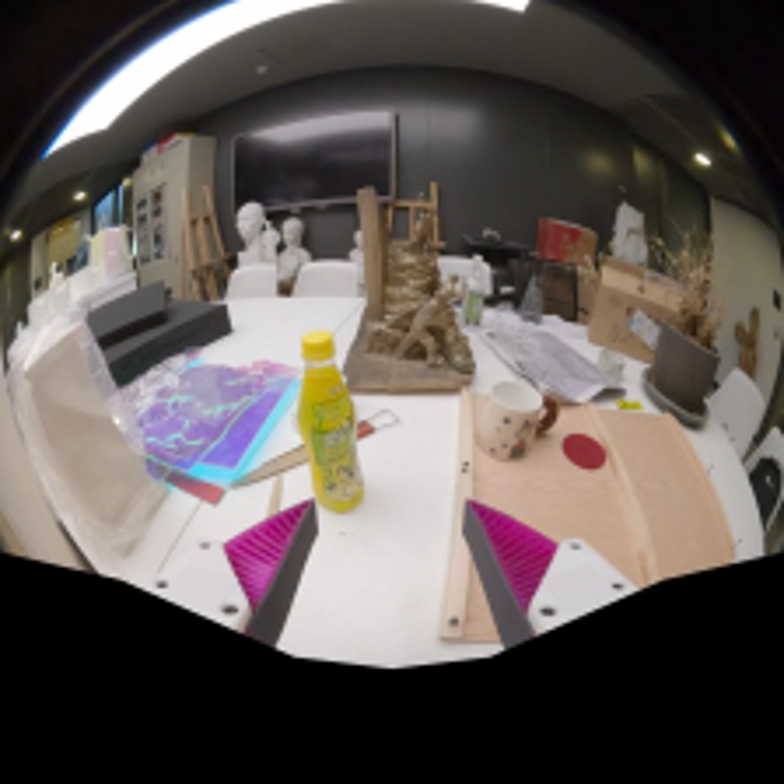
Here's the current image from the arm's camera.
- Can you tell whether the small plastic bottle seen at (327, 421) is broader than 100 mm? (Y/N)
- N
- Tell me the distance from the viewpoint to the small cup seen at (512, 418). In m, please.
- About 0.40 m
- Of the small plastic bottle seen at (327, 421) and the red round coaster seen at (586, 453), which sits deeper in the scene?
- The red round coaster
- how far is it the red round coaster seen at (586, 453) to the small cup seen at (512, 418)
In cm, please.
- About 18 cm
